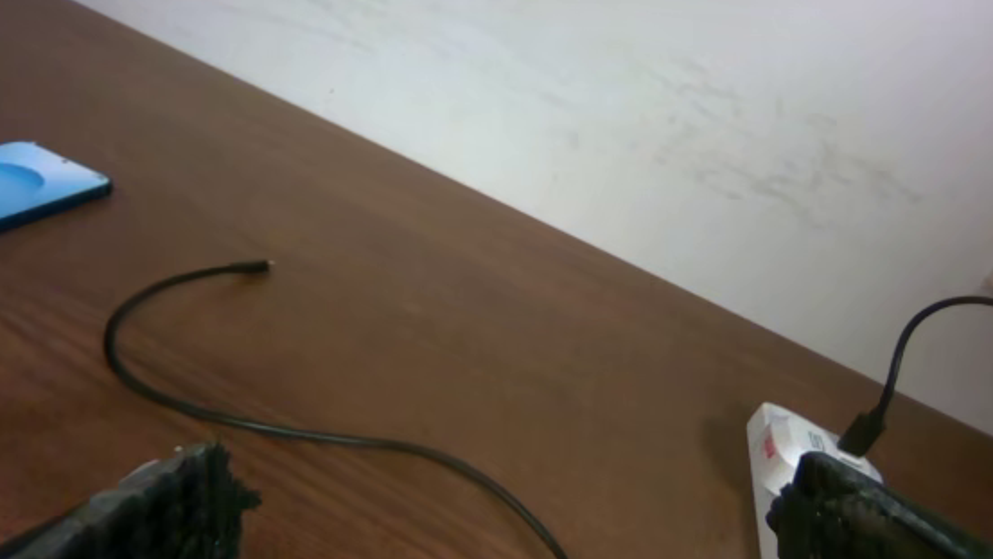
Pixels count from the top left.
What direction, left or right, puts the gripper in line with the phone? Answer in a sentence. The answer is left.
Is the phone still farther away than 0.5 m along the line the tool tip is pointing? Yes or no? no
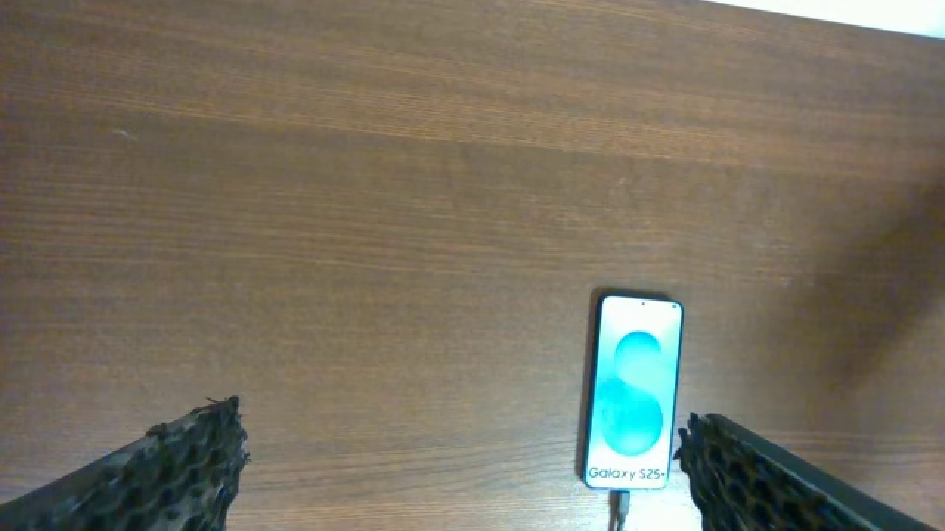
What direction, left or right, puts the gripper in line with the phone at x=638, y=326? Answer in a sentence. The answer is right.
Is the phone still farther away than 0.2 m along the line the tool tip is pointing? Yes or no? yes
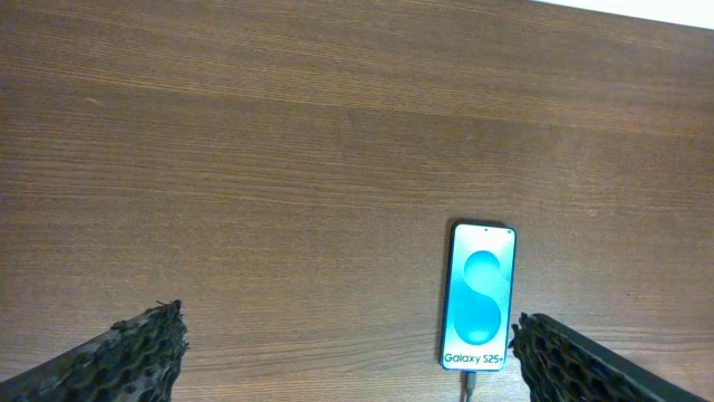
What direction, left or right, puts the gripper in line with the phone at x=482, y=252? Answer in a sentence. The answer is right.
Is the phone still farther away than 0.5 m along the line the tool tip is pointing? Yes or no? no
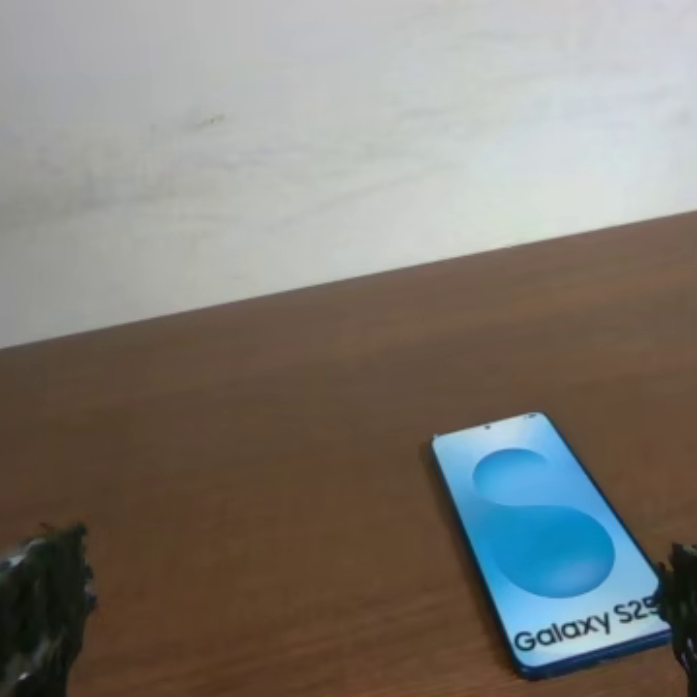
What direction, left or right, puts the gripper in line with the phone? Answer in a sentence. The answer is right.
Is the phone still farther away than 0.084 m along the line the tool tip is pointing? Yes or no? yes
